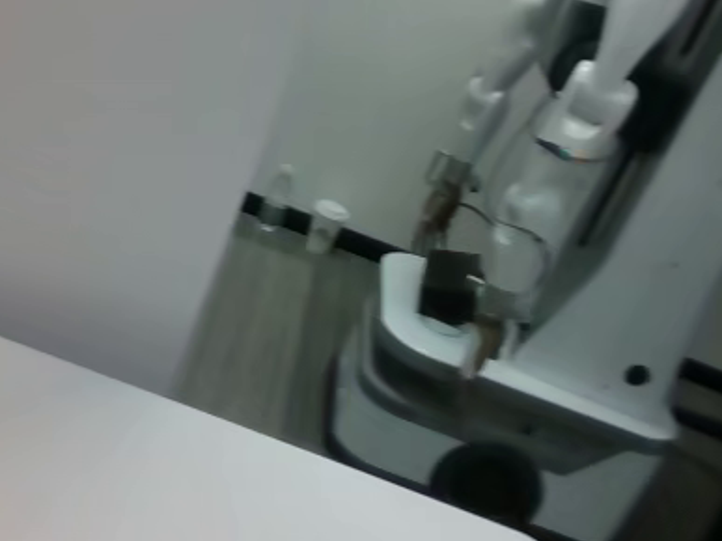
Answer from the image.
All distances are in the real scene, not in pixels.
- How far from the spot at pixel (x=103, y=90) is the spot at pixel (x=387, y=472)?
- 1.51 metres.
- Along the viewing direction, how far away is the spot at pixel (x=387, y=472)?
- 2.09 metres.
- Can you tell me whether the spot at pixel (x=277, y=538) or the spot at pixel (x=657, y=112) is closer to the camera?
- The spot at pixel (x=277, y=538).
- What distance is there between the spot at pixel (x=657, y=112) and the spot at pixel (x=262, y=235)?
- 1.23 metres.
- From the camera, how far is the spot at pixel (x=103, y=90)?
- 0.67 metres.
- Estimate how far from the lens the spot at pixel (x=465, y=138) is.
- 2.30 metres.
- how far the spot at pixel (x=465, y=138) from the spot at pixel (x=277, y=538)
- 1.74 metres.
